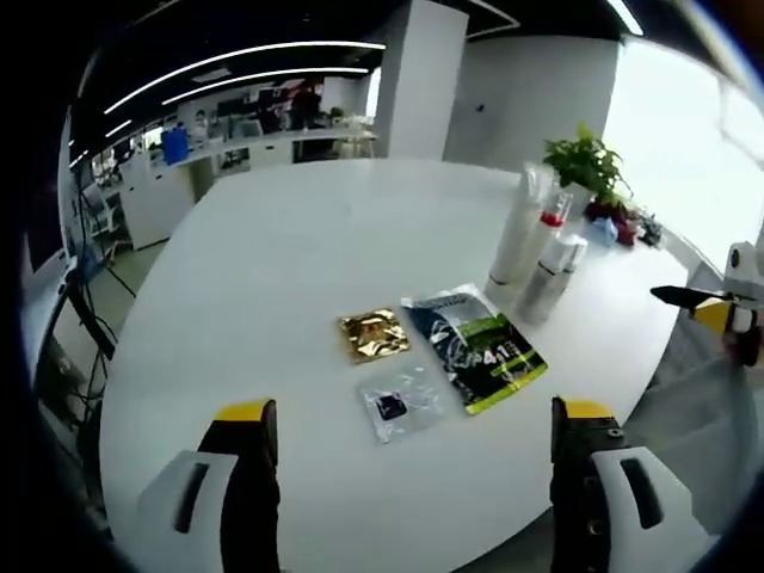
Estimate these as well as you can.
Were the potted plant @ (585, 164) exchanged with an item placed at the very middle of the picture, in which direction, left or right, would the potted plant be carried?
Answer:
Left.
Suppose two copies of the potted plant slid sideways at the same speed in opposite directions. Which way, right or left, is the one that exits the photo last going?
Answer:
Left.
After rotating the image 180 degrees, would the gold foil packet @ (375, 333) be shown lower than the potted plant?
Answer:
No.
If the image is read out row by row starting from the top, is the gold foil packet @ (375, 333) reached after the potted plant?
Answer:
Yes.
